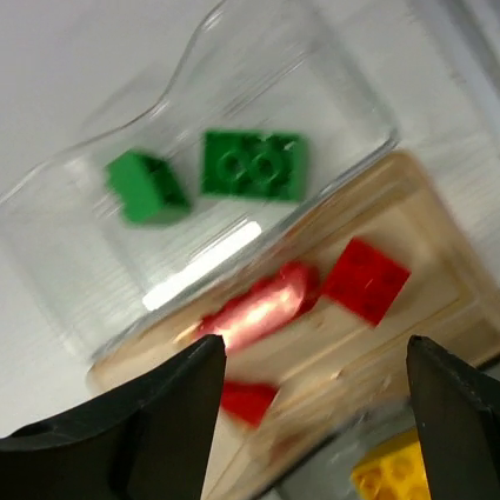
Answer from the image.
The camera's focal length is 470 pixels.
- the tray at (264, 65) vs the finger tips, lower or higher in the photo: Higher
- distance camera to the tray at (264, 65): 0.230m
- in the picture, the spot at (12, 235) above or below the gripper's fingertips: Above
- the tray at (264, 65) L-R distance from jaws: Left by 0.026m
